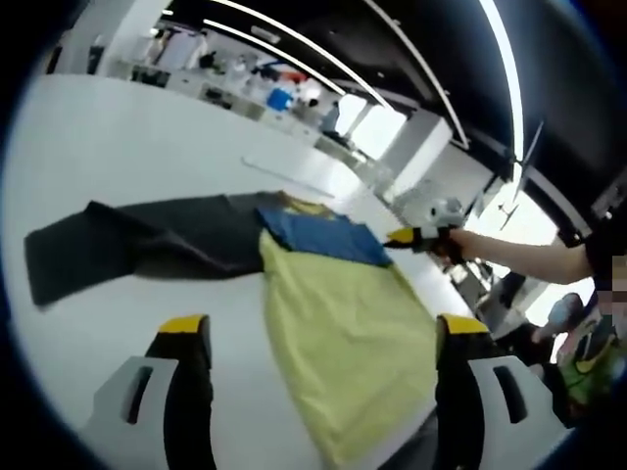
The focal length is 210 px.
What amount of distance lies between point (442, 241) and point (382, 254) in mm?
139

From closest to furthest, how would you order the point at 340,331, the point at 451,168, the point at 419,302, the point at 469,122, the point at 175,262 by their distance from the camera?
the point at 175,262 → the point at 340,331 → the point at 419,302 → the point at 469,122 → the point at 451,168

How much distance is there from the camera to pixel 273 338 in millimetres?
174

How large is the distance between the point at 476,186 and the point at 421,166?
1352 mm

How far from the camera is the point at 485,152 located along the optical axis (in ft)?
11.119

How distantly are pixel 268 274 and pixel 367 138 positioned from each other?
5.645 metres

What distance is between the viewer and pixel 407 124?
4.016 metres

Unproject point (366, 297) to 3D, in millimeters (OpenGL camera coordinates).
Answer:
(71, -104, -311)

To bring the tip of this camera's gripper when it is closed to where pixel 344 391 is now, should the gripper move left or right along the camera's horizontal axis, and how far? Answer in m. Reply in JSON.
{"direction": "right", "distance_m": 0.025}

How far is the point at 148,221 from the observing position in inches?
6.60

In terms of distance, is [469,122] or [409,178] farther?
[409,178]

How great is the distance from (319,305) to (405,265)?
0.364m

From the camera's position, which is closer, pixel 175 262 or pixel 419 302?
pixel 175 262

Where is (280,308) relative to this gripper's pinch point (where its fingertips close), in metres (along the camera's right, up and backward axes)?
(-0.040, -0.030, -0.077)

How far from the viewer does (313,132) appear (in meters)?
2.381

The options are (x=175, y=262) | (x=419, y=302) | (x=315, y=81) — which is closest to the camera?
(x=175, y=262)

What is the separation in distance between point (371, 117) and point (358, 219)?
18.522 ft

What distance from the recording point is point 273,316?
19.3 centimetres

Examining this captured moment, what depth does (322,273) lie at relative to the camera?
294 mm

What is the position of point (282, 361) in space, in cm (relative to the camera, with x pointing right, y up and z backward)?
(-3.5, -11.7, -15.8)

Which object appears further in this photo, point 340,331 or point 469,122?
point 469,122

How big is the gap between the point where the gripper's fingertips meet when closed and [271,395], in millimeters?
91

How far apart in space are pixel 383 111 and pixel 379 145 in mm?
1152

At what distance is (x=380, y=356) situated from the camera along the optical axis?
22.2cm

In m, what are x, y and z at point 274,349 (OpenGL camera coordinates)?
(-0.043, -0.108, -0.165)

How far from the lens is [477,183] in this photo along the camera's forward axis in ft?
11.612

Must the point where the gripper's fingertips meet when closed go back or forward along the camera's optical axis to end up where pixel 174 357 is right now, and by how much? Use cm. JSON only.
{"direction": "back", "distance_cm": 6.5}
